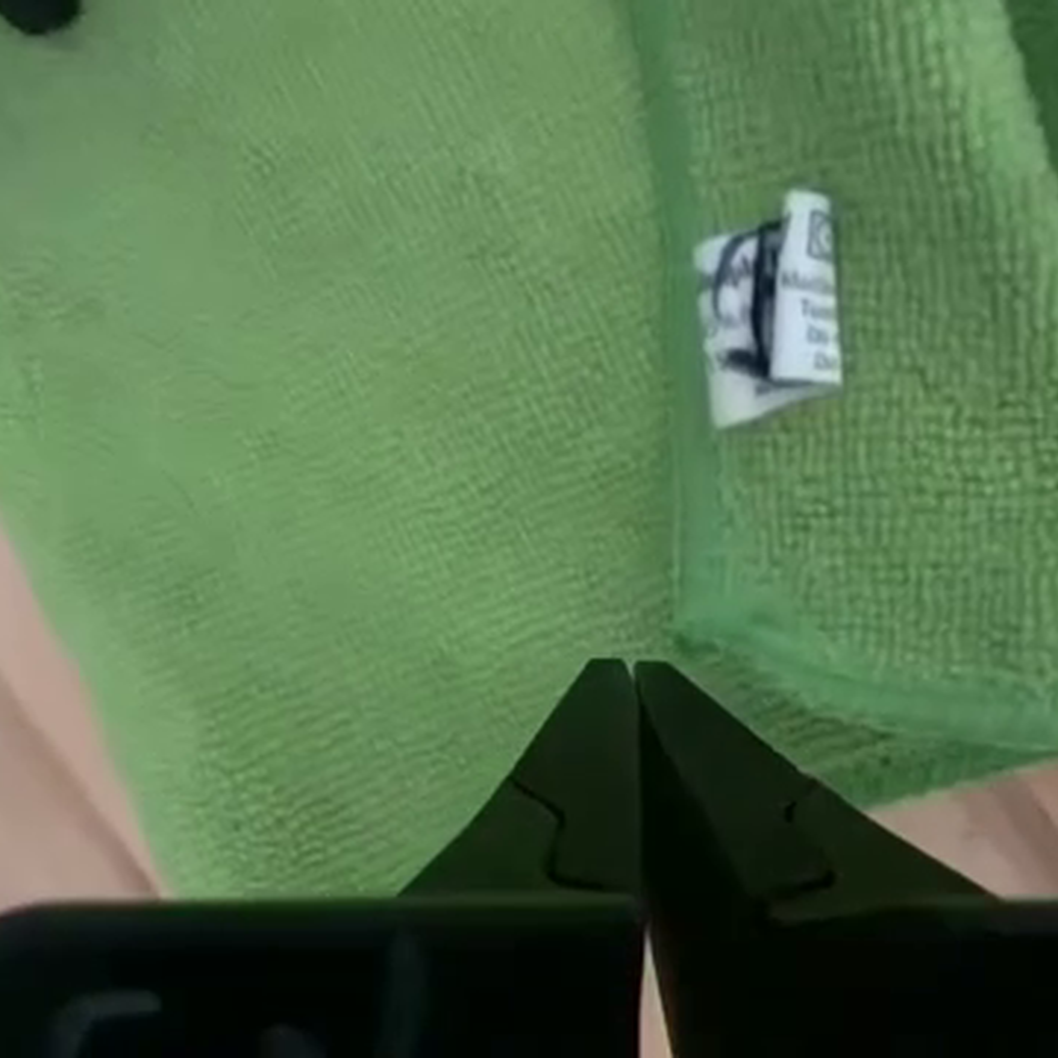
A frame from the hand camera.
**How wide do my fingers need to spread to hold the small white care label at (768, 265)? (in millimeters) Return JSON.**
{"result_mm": 16}

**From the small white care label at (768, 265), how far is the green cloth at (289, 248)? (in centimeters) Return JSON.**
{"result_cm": 7}

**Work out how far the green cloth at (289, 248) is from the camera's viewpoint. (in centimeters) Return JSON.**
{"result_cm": 14}

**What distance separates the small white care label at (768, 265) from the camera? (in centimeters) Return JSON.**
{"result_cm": 11}

